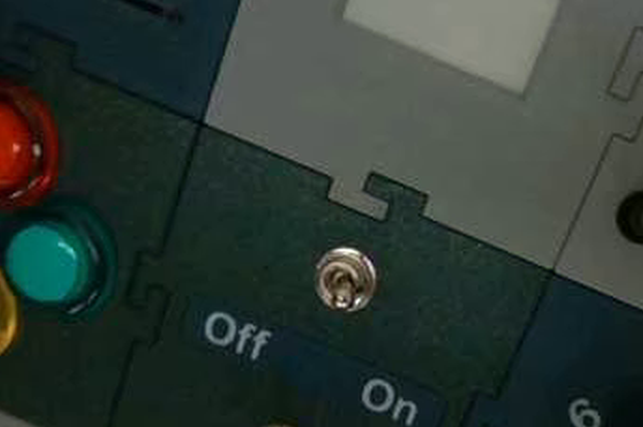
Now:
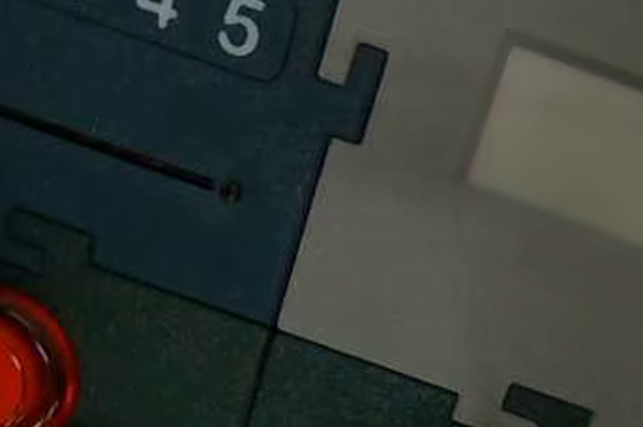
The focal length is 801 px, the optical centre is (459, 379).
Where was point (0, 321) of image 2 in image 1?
[4, 107]
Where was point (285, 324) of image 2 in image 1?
[210, 120]
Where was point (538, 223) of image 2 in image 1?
[391, 50]
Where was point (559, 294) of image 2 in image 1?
[405, 104]
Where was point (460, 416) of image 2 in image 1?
[333, 195]
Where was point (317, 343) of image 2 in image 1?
[233, 135]
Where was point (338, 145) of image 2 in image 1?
out of view
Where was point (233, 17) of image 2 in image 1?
out of view
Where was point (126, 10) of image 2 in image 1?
out of view
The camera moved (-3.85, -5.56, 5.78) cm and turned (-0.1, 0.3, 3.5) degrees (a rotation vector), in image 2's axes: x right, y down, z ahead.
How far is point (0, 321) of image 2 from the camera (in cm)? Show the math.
In image 1: (4, 107)
Lens distortion: small
Corrected for the turn = (4, 107) rotated by (0.1, -0.3, -3.5) degrees = (-18, 133)
Disparity in y = 133 - 321 = -188 px
Pixels from centre = 133 - 379 = -246 px
Depth = (focal length * move down - pixels from centre * move ahead) / disparity = (801 * (-5.56) - (-246) * 5.78) / (-188) = (-4453.56 - (-1421.88)) / (-188) = -3031.68 / (-188) = 16.1 cm
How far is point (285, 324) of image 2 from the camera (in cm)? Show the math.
In image 1: (210, 120)
Lens distortion: small
Corrected for the turn = (210, 120) rotated by (0.1, -0.3, -3.5) degrees = (190, 134)
Disparity in y = 134 - 324 = -190 px
Pixels from centre = 134 - 379 = -245 px
Depth = (focal length * move down - pixels from centre * move ahead) / disparity = (801 * (-5.56) - (-245) * 5.78) / (-190) = (-4453.56 - (-1416.1)) / (-190) = -3037.46 / (-190) = 16.0 cm
